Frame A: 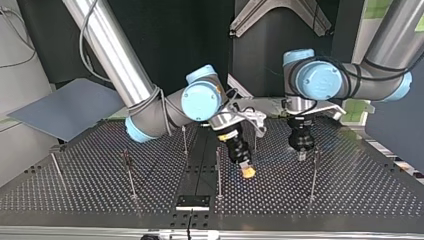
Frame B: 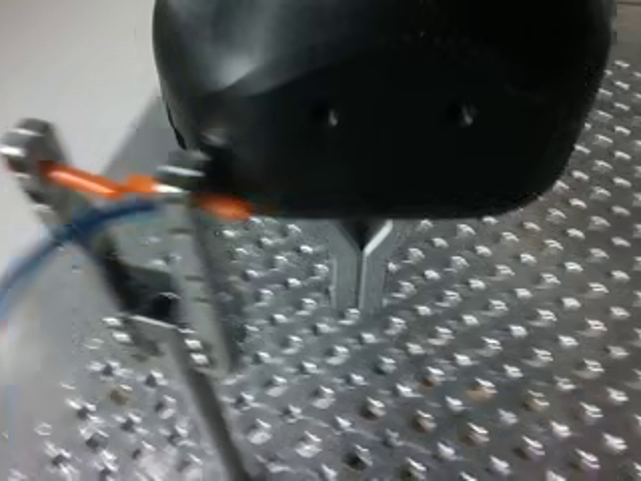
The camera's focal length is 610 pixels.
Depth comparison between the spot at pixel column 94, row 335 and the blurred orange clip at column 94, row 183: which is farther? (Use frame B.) the spot at pixel column 94, row 335
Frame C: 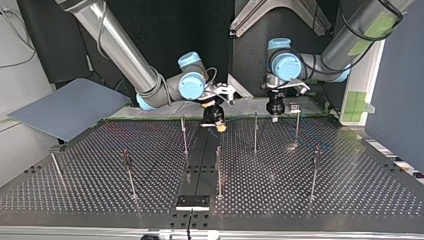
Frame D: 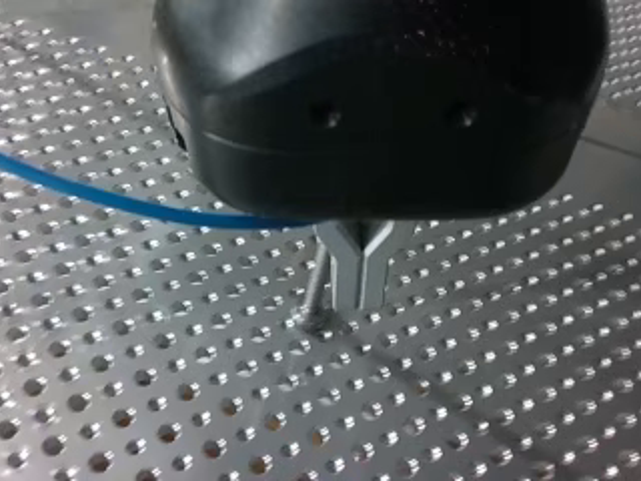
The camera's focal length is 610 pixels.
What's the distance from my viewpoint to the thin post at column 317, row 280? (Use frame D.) 27.4 cm
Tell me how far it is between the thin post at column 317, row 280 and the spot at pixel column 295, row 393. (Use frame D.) 5.2 cm
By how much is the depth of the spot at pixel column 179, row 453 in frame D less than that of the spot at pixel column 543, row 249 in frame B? 4.1 cm
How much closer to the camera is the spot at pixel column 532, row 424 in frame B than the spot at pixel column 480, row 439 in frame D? 3.9 cm
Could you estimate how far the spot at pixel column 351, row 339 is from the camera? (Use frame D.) 29.6 cm
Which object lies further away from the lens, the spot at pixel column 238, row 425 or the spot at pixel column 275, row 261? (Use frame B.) the spot at pixel column 275, row 261
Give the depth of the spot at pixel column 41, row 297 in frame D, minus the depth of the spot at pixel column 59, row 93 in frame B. -9.1 cm
